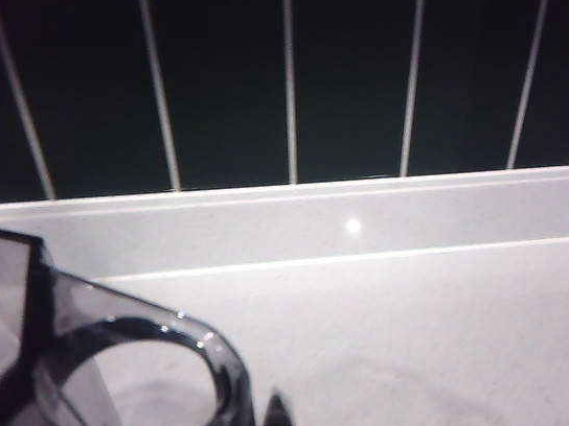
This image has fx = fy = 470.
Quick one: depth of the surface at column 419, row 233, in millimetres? Close to 336 millimeters.
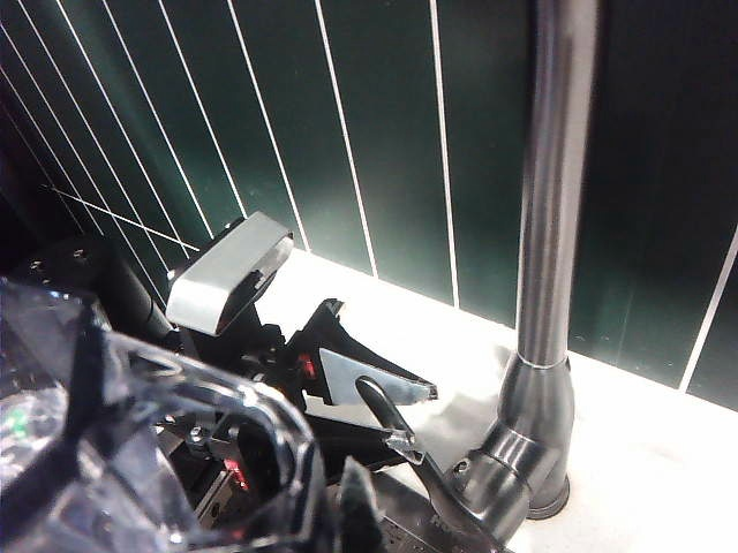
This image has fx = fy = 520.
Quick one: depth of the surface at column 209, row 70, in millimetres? Close to 401 millimeters.
